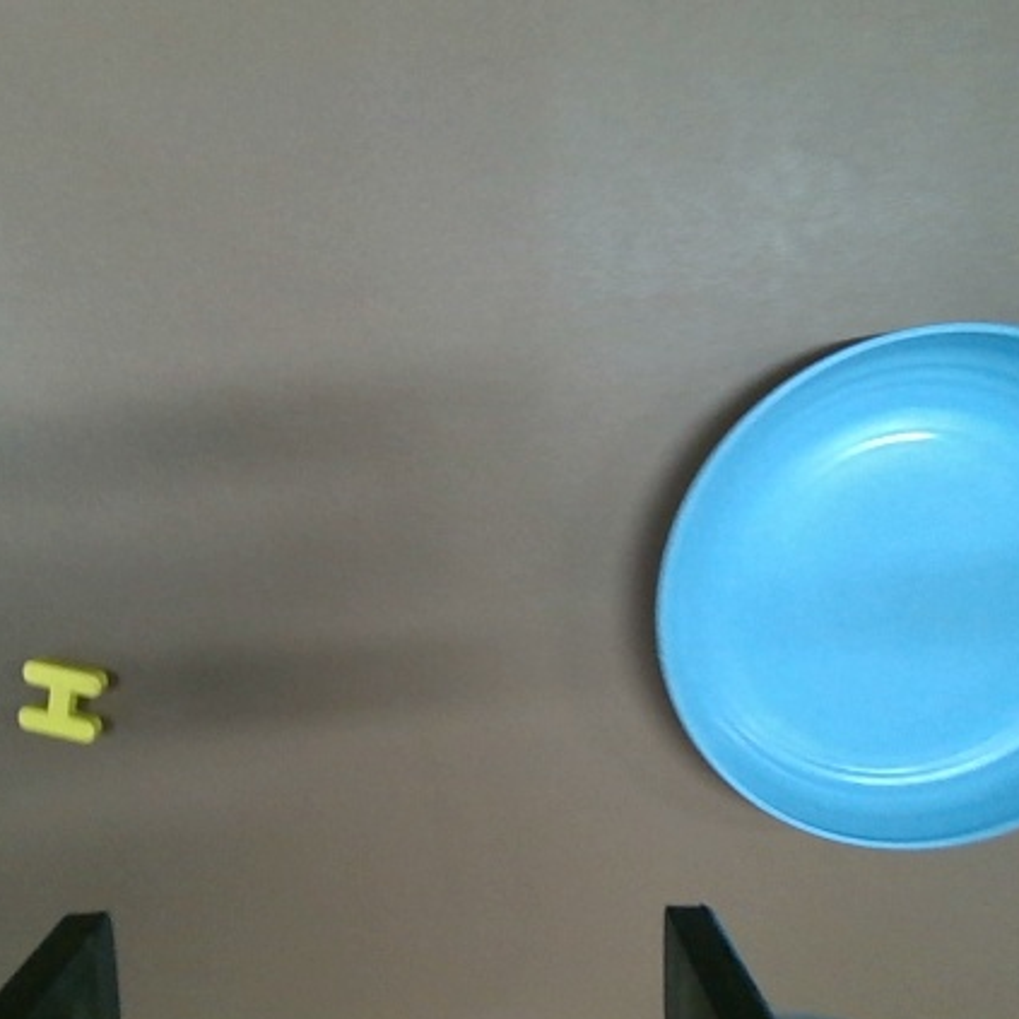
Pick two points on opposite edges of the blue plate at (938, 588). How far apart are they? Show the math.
Real size ≈ 19.6 cm
Edges: (935, 326), (935, 844)
Size in pixels = 844 − 326 = 518 px
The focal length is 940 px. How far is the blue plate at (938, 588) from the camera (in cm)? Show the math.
Distance = focal length × real size ÷ size in pixels = 940 × 19.6 ÷ 518 = 35.6 cm
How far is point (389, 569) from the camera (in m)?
0.365
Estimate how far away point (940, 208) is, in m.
0.325
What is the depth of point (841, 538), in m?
0.352
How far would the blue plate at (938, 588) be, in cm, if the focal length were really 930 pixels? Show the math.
Distance = focal length × real size ÷ size in pixels = 930 × 19.6 ÷ 518 = 35.2 cm
